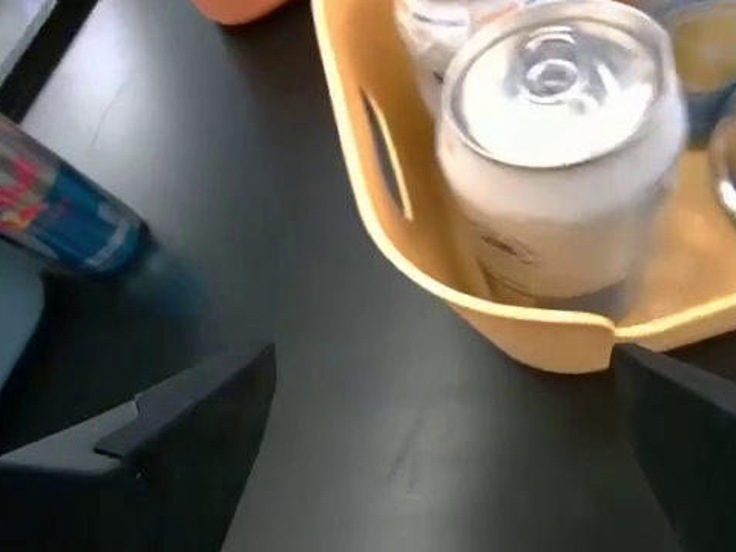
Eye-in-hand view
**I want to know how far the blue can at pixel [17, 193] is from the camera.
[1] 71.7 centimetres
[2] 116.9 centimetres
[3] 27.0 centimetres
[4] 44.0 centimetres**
[3] 27.0 centimetres

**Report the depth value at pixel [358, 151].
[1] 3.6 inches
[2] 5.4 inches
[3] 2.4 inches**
[2] 5.4 inches

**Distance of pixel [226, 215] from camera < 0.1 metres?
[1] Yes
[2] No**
[2] No

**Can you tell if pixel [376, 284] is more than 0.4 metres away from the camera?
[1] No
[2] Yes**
[1] No

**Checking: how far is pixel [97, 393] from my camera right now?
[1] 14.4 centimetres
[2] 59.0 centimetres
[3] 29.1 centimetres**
[3] 29.1 centimetres

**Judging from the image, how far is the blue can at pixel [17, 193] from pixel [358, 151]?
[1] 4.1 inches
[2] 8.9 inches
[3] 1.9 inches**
[2] 8.9 inches

